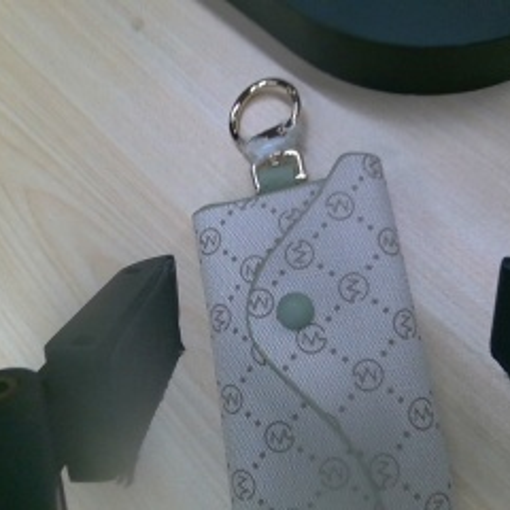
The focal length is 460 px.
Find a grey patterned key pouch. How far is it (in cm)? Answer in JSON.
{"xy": [330, 419], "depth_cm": 12.6}
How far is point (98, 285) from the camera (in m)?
0.173
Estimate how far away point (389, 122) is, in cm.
16.4
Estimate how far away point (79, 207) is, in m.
0.180
